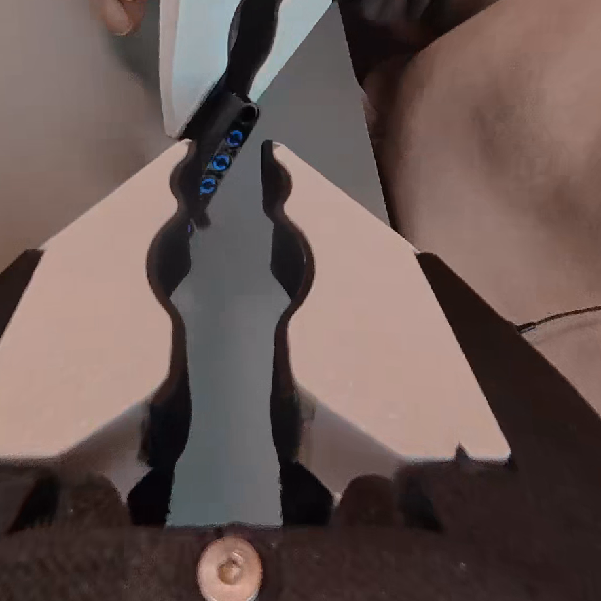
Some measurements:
Camera-to-point column 480, row 69 range in inches?

Roughly 11.2 inches.

Does point column 70, row 581 fall at a range of less than 4 inches from the camera? Return a boolean.

True

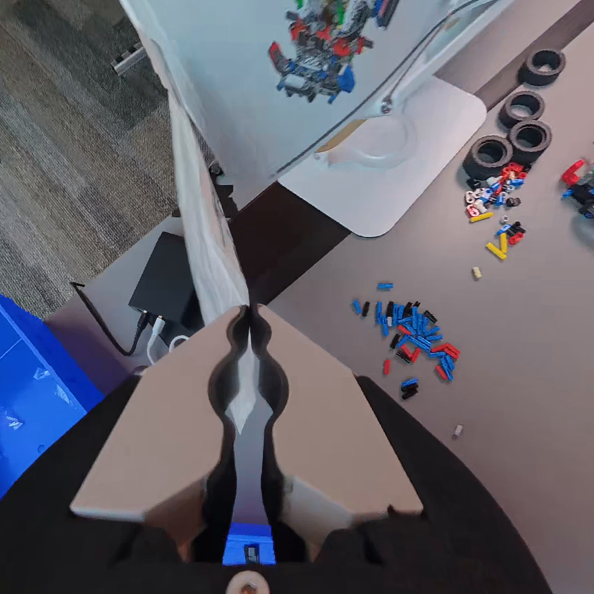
Camera-to-point column 371, row 244 range in inches?

Roughly 17.9 inches.

Does point column 402, row 157 fall at a range of less than 10 inches from the camera? Return a boolean.

False

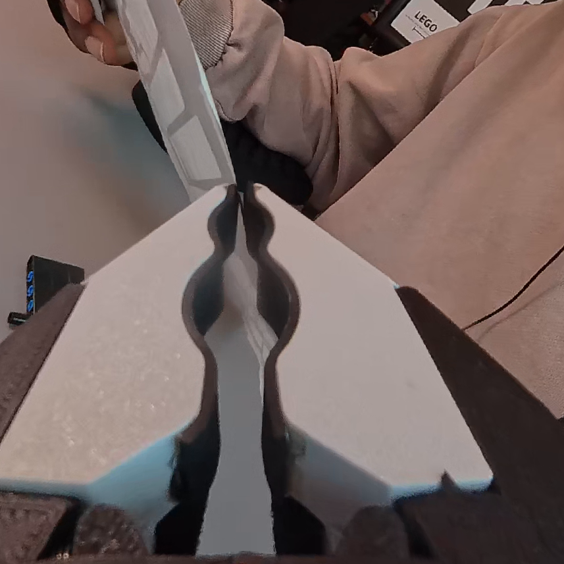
Camera-to-point column 39, row 144 range in inches?

Roughly 11.4 inches.

Does point column 453, row 289 fall at a range of less than 6 inches from the camera? Return a boolean.

False

